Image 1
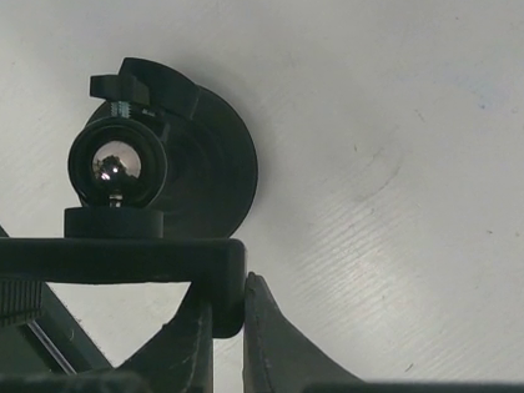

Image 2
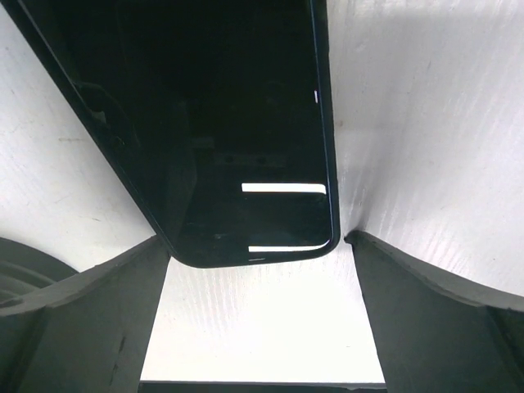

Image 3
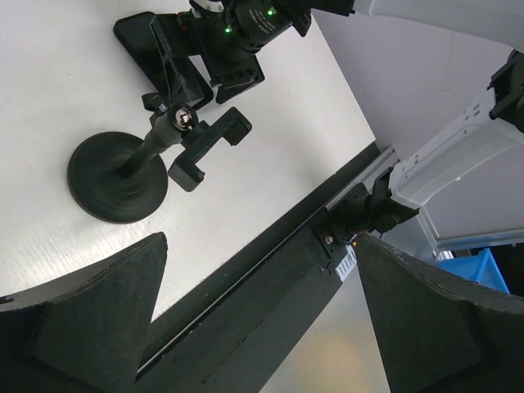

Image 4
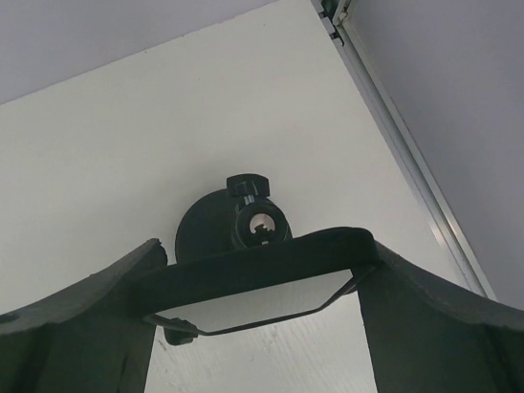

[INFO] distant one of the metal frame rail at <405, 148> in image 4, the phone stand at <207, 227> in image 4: metal frame rail
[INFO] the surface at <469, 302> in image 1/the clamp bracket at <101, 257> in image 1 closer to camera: clamp bracket at <101, 257> in image 1
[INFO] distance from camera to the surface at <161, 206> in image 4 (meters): 0.371
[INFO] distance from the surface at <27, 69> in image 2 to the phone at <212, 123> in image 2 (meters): 0.059
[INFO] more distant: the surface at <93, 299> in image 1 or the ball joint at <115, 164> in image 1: surface at <93, 299> in image 1
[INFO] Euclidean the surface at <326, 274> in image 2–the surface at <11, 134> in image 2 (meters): 0.153
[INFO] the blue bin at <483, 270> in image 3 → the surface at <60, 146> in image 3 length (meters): 0.844
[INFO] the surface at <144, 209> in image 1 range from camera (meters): 0.136
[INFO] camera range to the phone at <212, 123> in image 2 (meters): 0.104
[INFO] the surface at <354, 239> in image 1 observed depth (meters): 0.317
